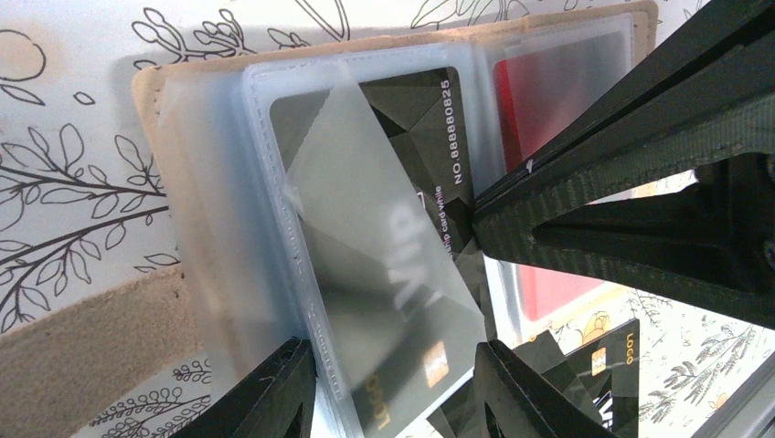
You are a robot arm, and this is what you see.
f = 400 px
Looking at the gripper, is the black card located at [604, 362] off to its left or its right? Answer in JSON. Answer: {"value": "right"}
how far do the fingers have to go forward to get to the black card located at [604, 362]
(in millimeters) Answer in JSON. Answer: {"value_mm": 54}
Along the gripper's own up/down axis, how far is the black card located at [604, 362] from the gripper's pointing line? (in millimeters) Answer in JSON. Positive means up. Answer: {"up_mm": -54}
